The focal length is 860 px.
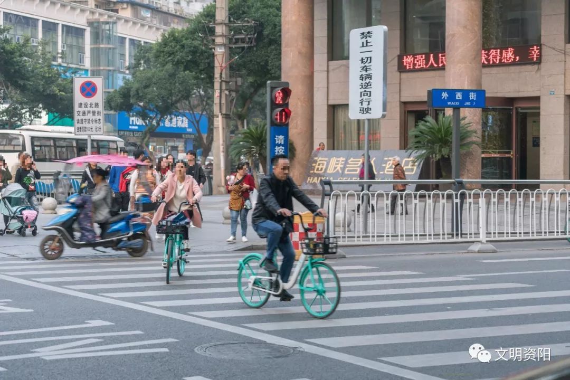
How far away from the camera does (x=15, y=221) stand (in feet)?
62.1

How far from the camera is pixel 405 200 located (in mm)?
16156

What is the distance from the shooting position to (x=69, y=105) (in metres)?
61.6

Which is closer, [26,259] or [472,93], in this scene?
[26,259]

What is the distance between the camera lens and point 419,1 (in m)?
32.3

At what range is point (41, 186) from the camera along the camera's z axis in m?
31.2

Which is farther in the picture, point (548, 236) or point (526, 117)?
point (526, 117)

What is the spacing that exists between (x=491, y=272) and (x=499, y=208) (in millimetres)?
4173

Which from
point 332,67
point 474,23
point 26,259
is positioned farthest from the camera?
point 332,67

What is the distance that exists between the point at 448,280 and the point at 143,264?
5.10 metres

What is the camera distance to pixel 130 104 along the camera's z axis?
213 ft

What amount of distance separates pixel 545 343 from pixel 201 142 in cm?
5617

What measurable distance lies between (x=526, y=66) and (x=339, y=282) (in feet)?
76.1

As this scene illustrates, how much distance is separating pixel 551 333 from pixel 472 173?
2008cm

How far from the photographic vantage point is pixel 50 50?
259 ft

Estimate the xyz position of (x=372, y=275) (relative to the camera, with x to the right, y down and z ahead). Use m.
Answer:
(1.27, 1.24, 12.45)

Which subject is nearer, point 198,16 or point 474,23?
point 474,23

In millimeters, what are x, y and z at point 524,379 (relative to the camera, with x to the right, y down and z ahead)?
(675, 533, 2418)

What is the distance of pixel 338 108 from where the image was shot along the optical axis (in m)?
34.2

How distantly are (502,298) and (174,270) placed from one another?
5.04 m

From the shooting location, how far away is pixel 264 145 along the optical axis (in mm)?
30047

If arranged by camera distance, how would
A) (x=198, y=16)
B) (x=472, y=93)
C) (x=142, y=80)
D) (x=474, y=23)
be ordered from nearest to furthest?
(x=472, y=93) < (x=474, y=23) < (x=198, y=16) < (x=142, y=80)

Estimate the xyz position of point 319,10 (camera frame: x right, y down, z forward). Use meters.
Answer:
(1.38, -7.19, 34.34)
